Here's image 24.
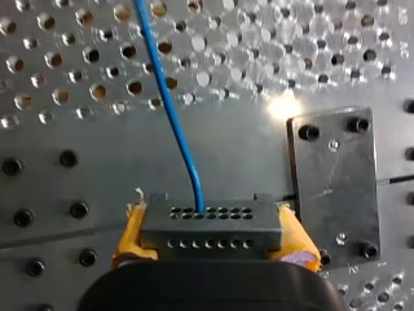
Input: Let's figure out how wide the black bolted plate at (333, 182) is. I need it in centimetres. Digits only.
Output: 5.2
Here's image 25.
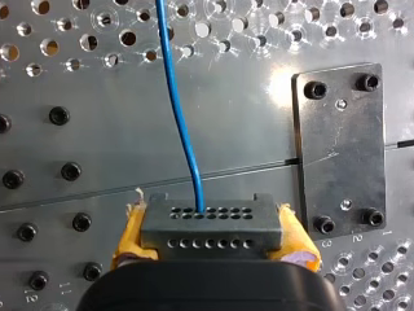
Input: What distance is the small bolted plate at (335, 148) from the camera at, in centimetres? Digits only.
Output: 22.8
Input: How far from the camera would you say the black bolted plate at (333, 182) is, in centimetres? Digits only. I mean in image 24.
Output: 23.9
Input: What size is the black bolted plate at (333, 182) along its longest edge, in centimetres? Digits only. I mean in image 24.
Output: 9.9
